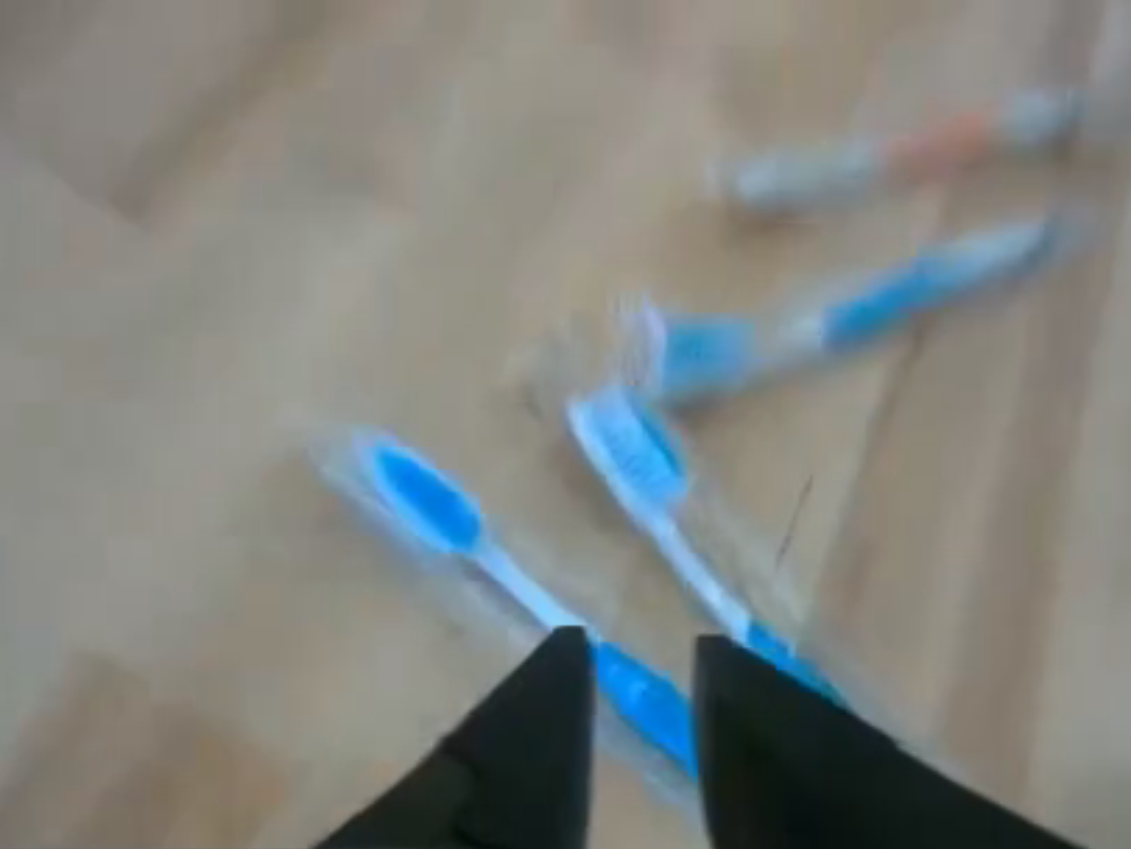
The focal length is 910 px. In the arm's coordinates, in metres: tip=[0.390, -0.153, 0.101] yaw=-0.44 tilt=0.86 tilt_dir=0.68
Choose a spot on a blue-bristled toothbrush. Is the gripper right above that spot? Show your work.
Blue-bristled toothbrush: at (699, 353)
Going straight down, the gripper lands at: (409, 763)
Offset right in the image ≈ 0.074 m
Offset up in the image ≈ 0.115 m
Image right, in the arm's axes = (cos(yaw), sin(yaw)) = (cos(-0.44), sin(-0.44)) = (0.905, -0.426)
Image up, in the arm's axes = (-sin(yaw), cos(yaw)) = (0.426, 0.905)
Move = offset right × image right + offset up × image up = 0.074 × (0.905, -0.426) + 0.115 × (0.426, 0.905) = (0.116, 0.073) m
Goal = tip + move = (0.390, -0.153) + (0.116, 0.073) = (0.506, -0.080) m
Length of the move = √(0.116² + 0.073²) = 0.137 m
Lined up (within 0.02 m)? 0.137 ≥ 0.02, so no
